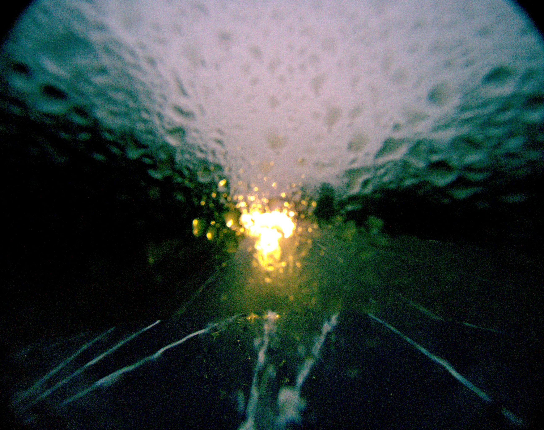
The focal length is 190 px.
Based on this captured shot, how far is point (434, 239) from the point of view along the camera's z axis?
1016 cm

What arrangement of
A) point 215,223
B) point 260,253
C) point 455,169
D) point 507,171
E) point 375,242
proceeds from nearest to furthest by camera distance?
point 260,253 < point 375,242 < point 507,171 < point 455,169 < point 215,223

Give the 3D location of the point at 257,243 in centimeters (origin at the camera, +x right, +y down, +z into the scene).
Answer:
(-94, 155, 1138)

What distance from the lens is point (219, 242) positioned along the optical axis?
38.1 ft

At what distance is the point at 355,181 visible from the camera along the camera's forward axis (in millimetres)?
48157

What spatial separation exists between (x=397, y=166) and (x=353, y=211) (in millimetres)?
16731

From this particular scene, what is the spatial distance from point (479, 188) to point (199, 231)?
23066 millimetres

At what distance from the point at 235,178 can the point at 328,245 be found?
6170 centimetres

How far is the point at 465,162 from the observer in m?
15.7

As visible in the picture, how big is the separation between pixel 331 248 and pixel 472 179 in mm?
14303

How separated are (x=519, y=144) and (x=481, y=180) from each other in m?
16.5

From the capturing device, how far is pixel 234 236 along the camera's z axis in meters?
15.1

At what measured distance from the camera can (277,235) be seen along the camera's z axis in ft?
9.06

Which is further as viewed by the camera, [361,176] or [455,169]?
[361,176]

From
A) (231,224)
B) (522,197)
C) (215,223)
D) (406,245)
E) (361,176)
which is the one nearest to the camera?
(406,245)

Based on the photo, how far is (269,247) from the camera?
31.1 feet

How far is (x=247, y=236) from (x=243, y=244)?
4.63 meters

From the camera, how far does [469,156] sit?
1560 centimetres

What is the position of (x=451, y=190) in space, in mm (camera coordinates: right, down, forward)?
(15443, -2326, 16485)

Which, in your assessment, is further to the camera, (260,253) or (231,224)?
(231,224)

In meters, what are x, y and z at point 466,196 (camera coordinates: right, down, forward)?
(17.46, -1.89, 17.28)

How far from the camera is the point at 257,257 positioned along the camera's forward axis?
765 cm

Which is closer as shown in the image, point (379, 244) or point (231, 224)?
point (379, 244)
